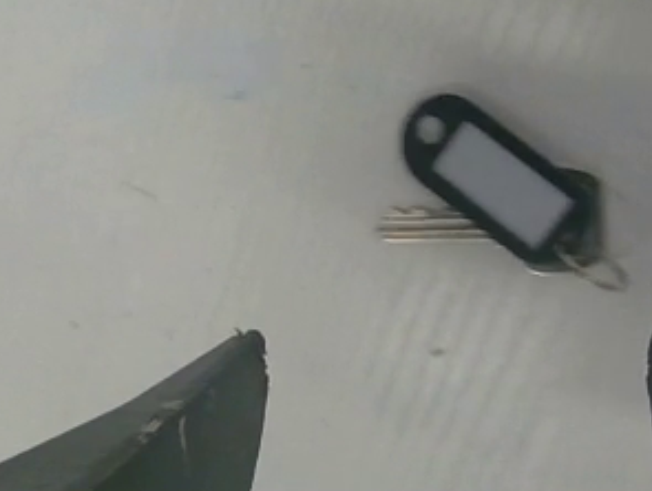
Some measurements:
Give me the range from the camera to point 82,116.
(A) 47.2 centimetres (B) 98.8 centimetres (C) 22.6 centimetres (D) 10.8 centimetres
C
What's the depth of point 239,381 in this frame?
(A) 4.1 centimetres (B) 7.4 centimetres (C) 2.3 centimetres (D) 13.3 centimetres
D
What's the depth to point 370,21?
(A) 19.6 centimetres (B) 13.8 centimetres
A
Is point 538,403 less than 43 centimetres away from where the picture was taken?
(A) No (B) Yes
B
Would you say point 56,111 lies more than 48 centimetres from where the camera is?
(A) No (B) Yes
A
